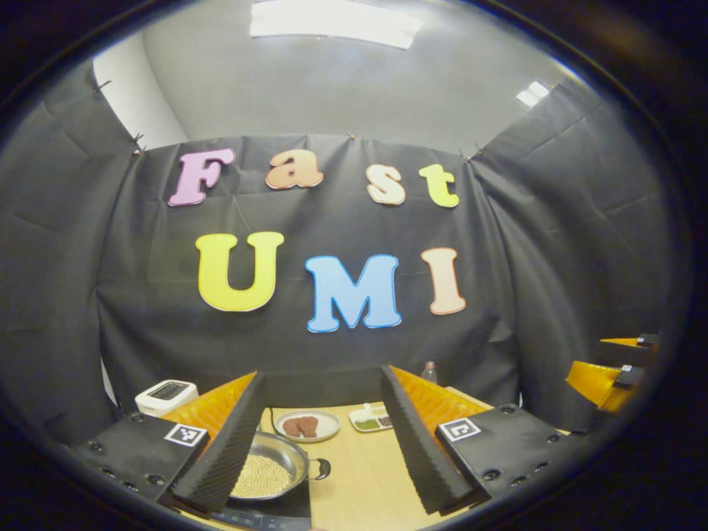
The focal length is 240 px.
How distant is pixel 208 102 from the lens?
1581 millimetres

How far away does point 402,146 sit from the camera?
1.21 m

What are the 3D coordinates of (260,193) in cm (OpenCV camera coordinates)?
(-39.4, -35.9, 91.9)

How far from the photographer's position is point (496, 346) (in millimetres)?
884

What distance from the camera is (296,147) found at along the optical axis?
1.05 metres

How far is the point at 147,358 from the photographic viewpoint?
0.60 metres

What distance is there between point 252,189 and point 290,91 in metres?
1.86

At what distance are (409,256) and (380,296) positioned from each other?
0.778 feet

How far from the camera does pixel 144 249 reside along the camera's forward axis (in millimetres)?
700

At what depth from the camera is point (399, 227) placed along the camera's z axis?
1.01 meters

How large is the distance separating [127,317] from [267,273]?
0.66m

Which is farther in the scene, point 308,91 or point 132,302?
point 308,91

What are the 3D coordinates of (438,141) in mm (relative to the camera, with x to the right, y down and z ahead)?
(1208, -1853, 2620)

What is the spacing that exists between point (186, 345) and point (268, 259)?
19.96 inches

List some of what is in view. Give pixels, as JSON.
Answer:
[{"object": "steel pot", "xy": [279, 465]}, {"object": "black induction cooktop", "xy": [286, 510]}]

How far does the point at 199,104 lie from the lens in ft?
5.10

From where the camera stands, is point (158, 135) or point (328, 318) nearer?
point (328, 318)

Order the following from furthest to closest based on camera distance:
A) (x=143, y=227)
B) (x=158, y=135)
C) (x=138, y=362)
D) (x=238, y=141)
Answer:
1. (x=158, y=135)
2. (x=238, y=141)
3. (x=143, y=227)
4. (x=138, y=362)
